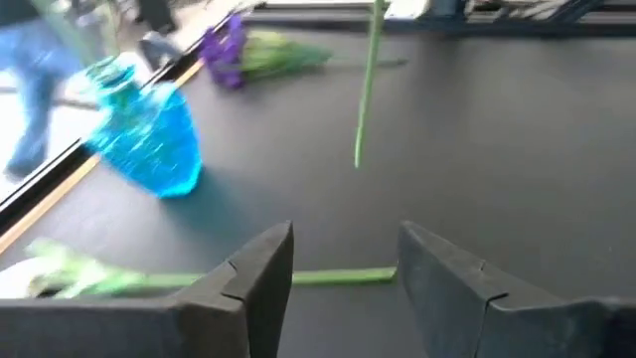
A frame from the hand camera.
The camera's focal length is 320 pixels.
Query: How much farther away does the surface at (318,283) sit than the surface at (260,284) (millimeters)?
Result: Approximately 176 millimetres
Query: Let me know the depth of the surface at (160,47). Use millimeters.
Result: Approximately 498 millimetres
Query: From this vantage point, how far off is the surface at (485,278) (millimeters)?
Result: Approximately 67 millimetres
Query: In three-dimensional space, how far apart are the surface at (160,47) and the surface at (382,25) (millimeters)?
Result: Approximately 343 millimetres
Query: Check if the surface at (382,25) is closer to camera than the surface at (286,110).
Result: No
Query: Distance between the surface at (376,176) and the surface at (286,110) please
Use millimeters.
Result: Approximately 154 millimetres
Query: How much distance separates the camera from the surface at (376,176) (millimeters)?
Result: Approximately 301 millimetres
